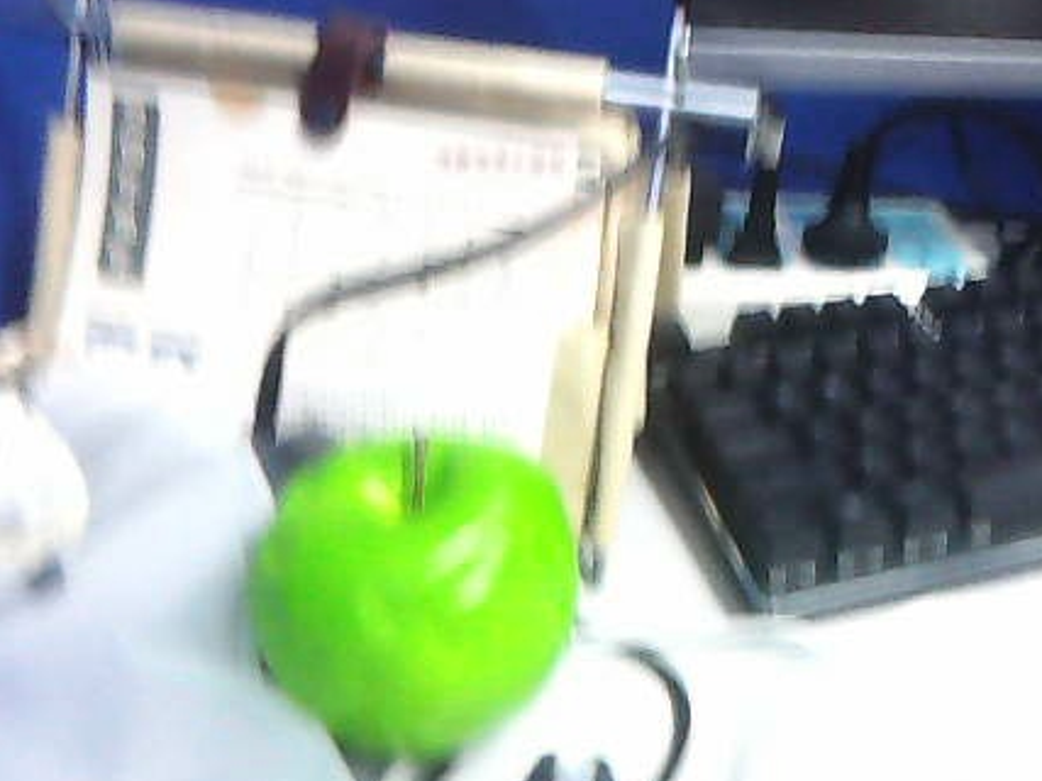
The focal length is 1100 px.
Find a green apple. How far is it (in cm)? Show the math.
Pixel: (411, 616)
Opposite edges: (250, 597), (574, 597)
Apparent span = 574 - 250 = 324 px
Physical span ≈ 7.6 cm
Distance = focal length × physical span / apparent span = 1100 × 7.6 / 324 = 25.8 cm
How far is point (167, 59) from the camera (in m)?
0.351
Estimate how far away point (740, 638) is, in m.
0.342
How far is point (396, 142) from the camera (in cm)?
34.3
